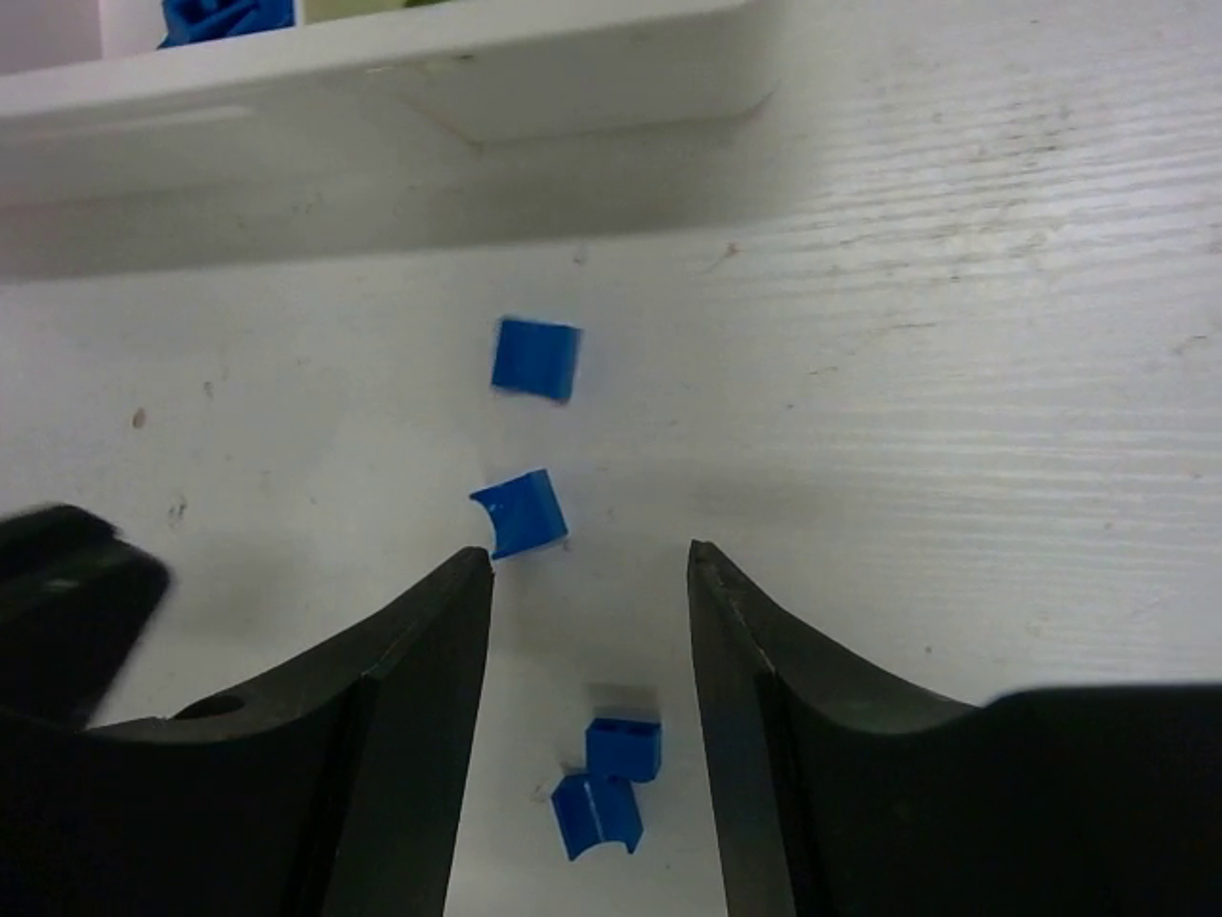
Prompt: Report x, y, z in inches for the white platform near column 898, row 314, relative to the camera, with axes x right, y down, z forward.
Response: (2.2, -1.2, 5.9)

